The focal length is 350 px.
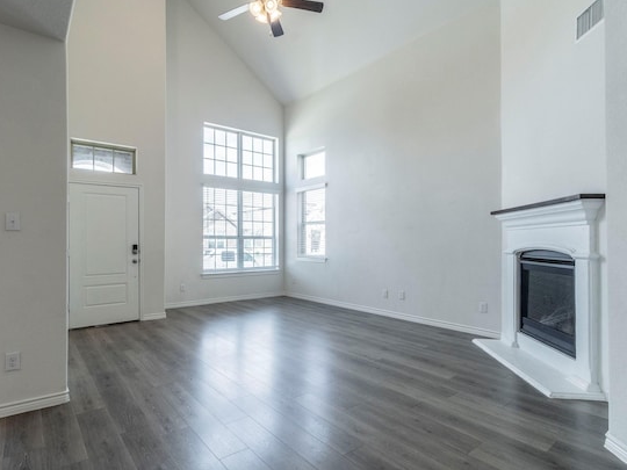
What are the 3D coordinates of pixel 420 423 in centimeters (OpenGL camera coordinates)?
(65, -116, -222)

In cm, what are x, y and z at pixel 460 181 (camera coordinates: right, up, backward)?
(184, 67, -458)

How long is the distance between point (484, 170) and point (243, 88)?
458 centimetres

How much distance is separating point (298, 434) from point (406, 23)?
5.10 metres

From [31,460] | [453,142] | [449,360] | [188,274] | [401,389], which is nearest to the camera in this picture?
[31,460]

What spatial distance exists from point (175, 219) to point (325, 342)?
336 centimetres

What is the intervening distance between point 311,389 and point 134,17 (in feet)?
17.7

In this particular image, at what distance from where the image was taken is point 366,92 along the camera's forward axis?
5749 mm

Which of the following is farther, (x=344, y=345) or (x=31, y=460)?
(x=344, y=345)

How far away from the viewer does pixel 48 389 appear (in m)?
2.33

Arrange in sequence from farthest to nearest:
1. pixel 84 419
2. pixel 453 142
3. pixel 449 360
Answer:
pixel 453 142 → pixel 449 360 → pixel 84 419

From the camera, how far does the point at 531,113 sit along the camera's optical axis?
3600 mm

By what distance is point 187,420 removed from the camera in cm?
217

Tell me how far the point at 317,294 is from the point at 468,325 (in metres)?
2.75

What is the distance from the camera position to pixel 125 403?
7.83 ft

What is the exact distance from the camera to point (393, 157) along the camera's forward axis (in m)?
5.32

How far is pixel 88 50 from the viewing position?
448 centimetres

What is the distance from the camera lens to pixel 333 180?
6253mm

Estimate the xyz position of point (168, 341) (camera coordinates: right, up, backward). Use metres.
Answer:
(-1.62, -1.19, -3.86)

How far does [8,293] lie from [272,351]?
7.41 ft

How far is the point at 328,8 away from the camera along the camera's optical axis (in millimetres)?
5082

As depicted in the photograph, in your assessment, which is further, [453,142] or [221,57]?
[221,57]

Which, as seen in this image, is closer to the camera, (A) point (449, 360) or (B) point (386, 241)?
(A) point (449, 360)
